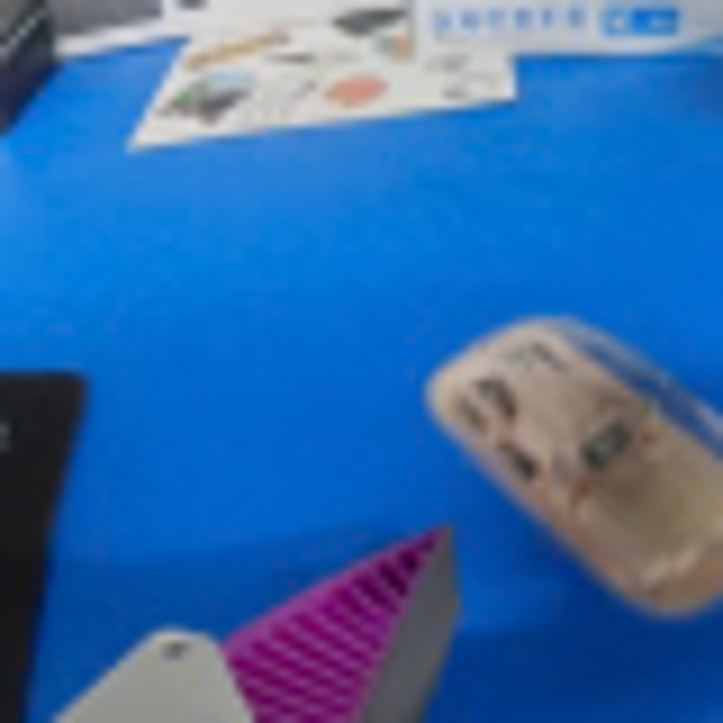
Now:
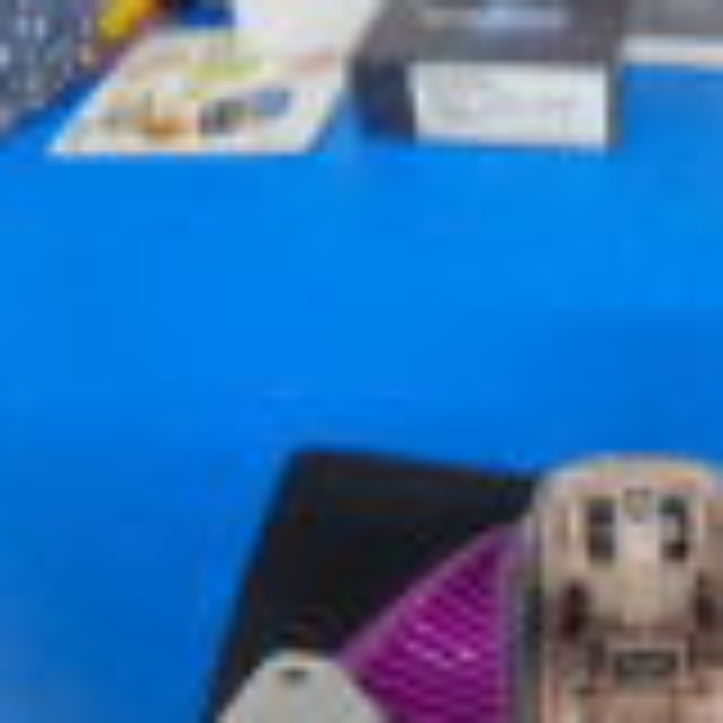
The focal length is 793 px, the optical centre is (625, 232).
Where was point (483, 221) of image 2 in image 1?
out of view
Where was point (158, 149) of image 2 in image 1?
out of view
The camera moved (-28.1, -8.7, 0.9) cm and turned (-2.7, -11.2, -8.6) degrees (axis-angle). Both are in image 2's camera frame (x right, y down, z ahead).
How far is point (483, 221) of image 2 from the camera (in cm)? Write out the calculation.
Same point in image 1: out of view, so can't triangulate
Depth by eye: about 38.3 cm
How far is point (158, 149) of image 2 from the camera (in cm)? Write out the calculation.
Same point in image 1: out of view, so can't triangulate
Depth by eye: about 43.0 cm
